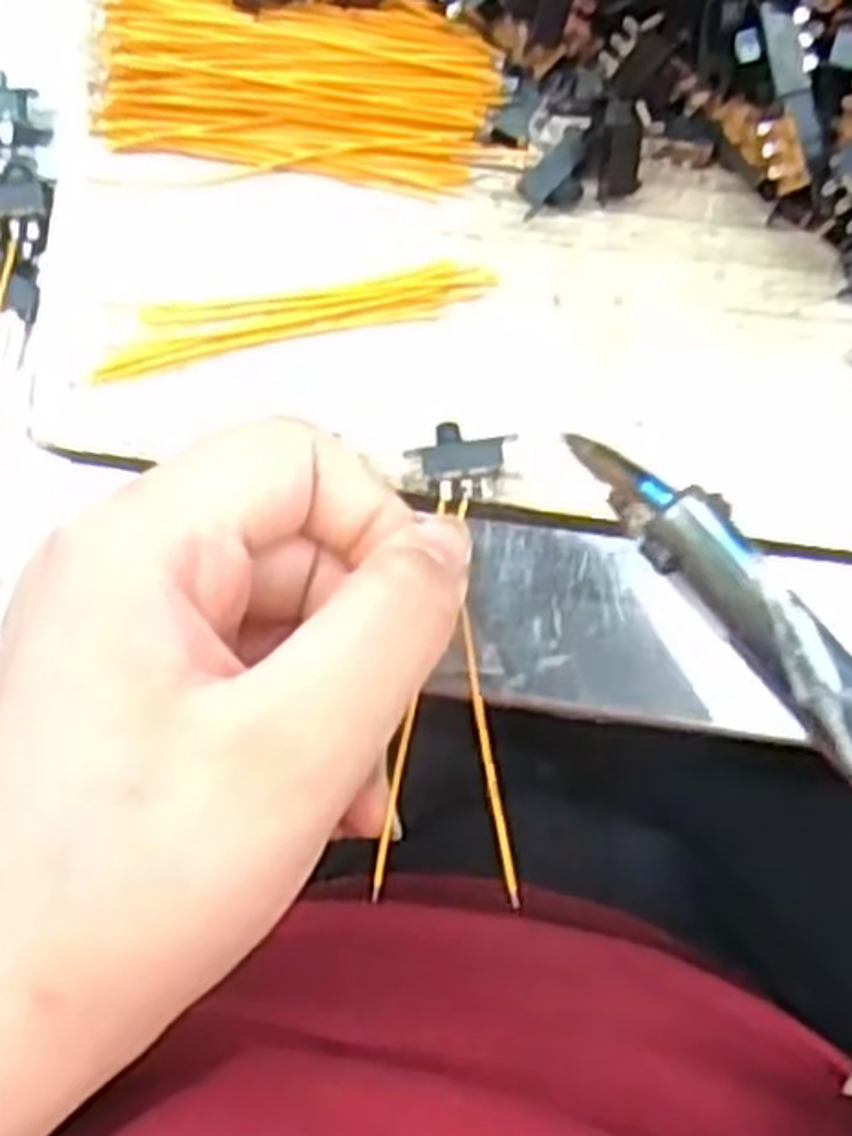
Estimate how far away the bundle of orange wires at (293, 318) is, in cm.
25.4
